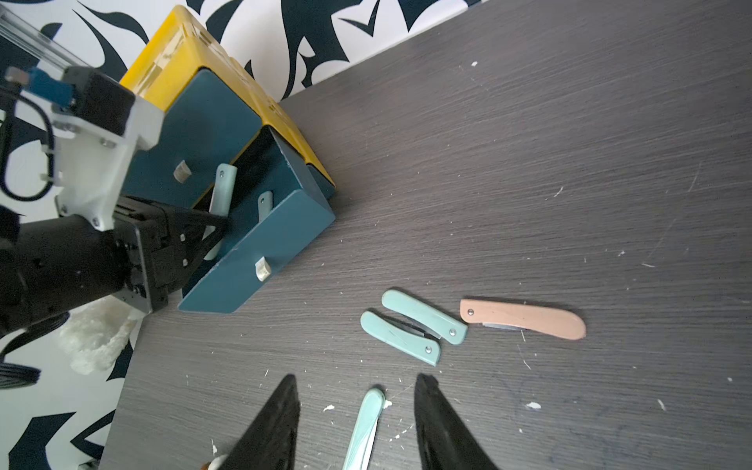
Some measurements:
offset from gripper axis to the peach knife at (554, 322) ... right 16.7 cm / down 7.9 cm
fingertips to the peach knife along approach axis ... 11.5 cm
